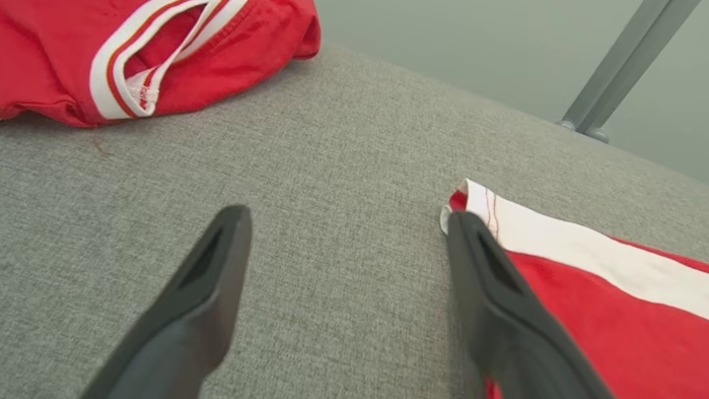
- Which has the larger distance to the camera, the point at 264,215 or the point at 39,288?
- the point at 264,215
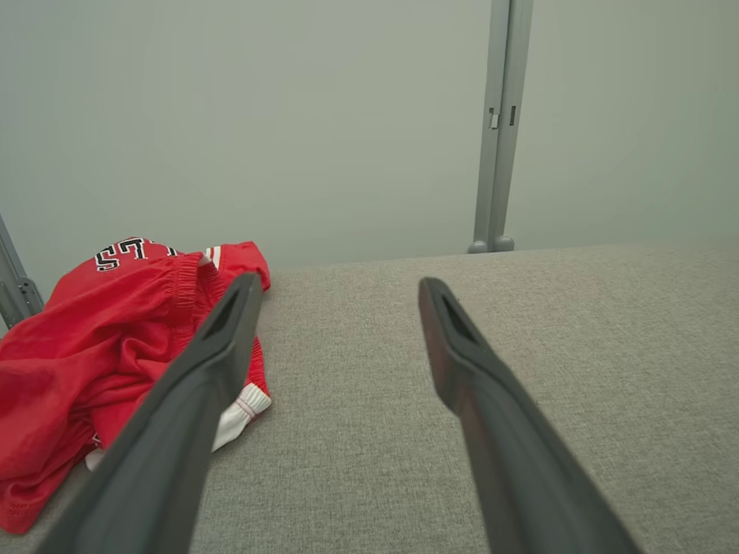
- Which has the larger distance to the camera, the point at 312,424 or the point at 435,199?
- the point at 435,199
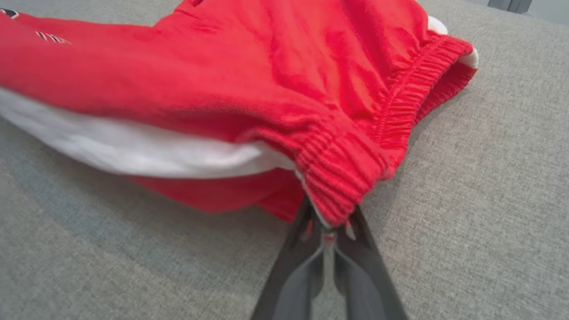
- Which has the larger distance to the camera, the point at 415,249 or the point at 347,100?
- the point at 347,100
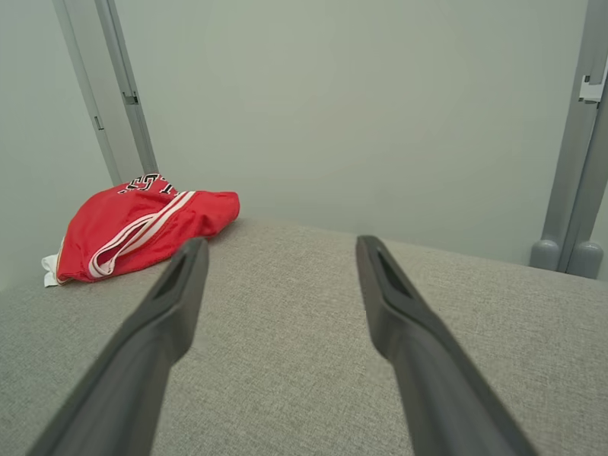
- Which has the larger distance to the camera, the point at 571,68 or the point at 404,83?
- the point at 404,83
